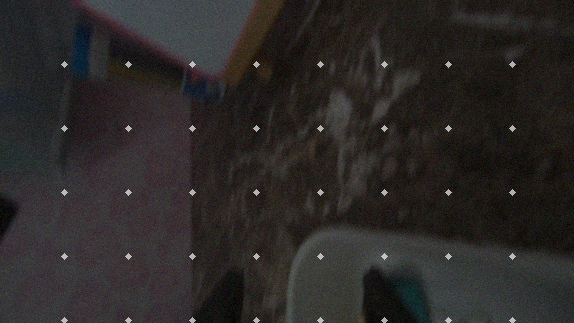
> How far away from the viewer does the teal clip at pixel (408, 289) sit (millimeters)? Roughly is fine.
approximately 144 mm
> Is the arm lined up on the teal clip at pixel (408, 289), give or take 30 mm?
no
